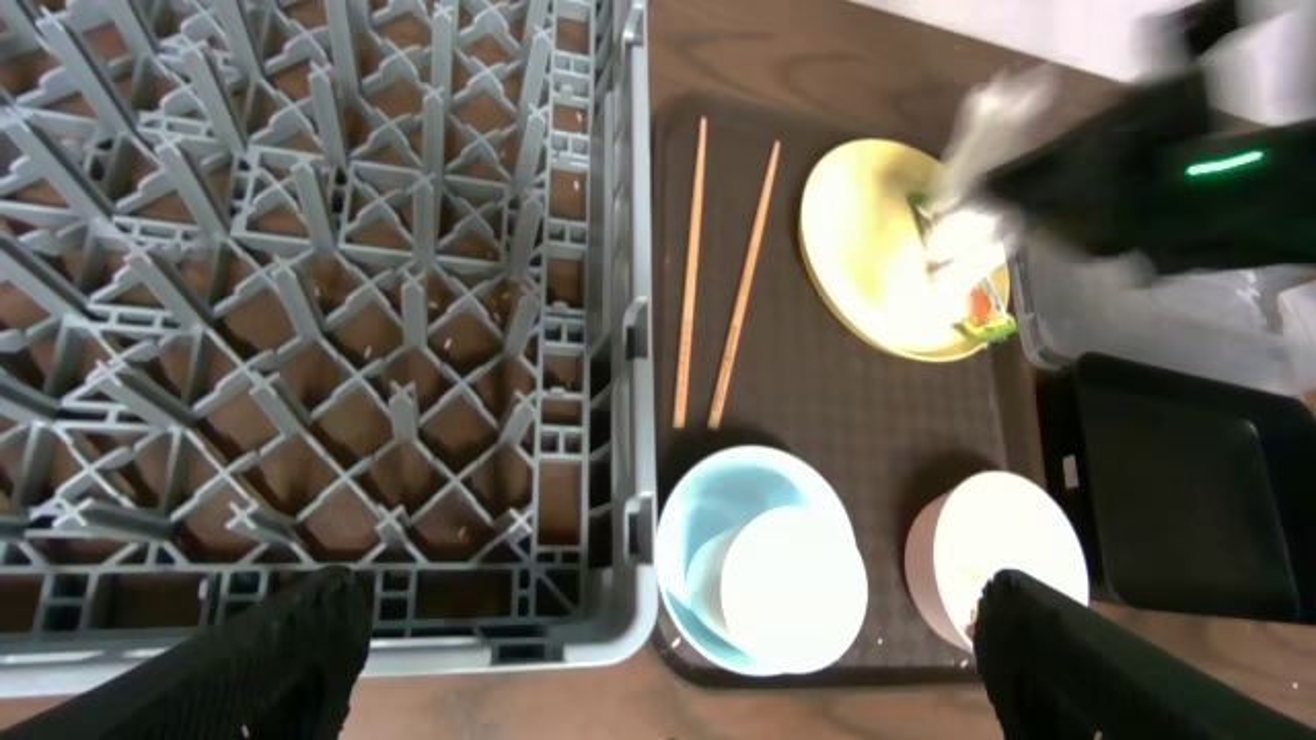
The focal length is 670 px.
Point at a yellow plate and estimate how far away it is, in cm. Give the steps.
Location: (860, 245)
Endpoints: (853, 141), (907, 357)
Apparent span = √((907 - 853)² + (357 - 141)²) = 223 px
Real span ≈ 17.2 cm
Distance = focal length × real span / apparent span = 670 × 17.2 / 223 = 51.7 cm
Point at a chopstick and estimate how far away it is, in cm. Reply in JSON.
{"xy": [765, 196], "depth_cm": 49.6}
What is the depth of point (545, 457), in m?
0.373
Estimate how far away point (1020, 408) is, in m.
0.514
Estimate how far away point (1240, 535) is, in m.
0.547
